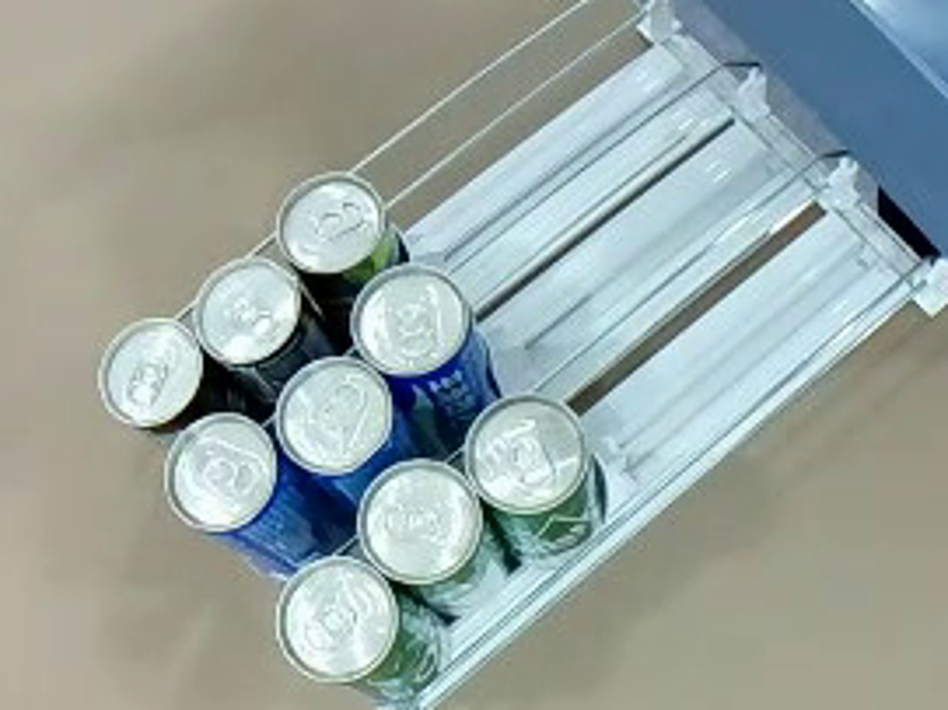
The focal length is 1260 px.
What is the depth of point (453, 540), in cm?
50.9
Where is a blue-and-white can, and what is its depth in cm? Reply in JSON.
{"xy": [421, 337], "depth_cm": 52.9}
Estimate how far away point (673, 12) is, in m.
0.70
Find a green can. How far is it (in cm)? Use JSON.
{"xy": [529, 459], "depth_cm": 51.6}
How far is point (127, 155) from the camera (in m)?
0.71
